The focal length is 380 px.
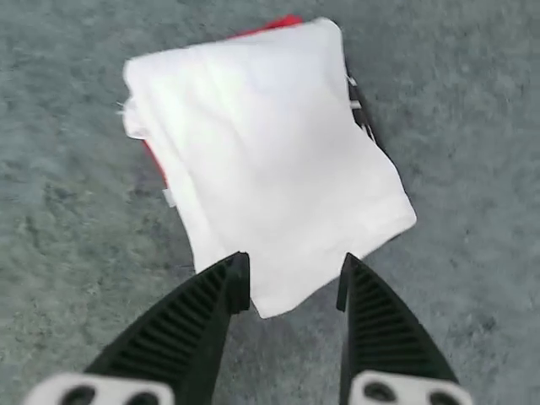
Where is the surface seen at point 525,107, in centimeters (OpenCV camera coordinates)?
(22.7, -8.8, 35.0)

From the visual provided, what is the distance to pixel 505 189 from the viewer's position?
1.122ft

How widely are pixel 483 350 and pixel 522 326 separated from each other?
0.04m

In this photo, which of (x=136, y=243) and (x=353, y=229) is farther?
(x=136, y=243)

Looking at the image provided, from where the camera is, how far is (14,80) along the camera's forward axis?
0.940 feet

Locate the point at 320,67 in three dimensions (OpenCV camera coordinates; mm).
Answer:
(27, -88, 247)

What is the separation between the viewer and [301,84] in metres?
0.24

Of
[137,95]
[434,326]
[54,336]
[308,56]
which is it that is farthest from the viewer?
[434,326]

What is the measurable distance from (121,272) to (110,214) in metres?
0.04

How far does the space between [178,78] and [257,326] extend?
0.19 metres

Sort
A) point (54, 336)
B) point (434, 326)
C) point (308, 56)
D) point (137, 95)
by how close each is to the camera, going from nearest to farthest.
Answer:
point (137, 95) → point (308, 56) → point (54, 336) → point (434, 326)

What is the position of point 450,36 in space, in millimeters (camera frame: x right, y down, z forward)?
(154, -149, 343)

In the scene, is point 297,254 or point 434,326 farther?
point 434,326

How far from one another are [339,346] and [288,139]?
6.96 inches

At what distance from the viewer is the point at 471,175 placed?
33.8 centimetres

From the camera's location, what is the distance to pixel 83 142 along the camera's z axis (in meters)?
0.29

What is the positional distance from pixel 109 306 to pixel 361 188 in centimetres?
20.5

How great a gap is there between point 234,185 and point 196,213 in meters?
0.03

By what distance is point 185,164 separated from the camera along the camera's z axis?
224mm

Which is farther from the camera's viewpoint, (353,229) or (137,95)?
(353,229)

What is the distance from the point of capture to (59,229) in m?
0.28

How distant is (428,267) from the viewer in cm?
32.7

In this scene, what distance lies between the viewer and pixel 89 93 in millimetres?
294
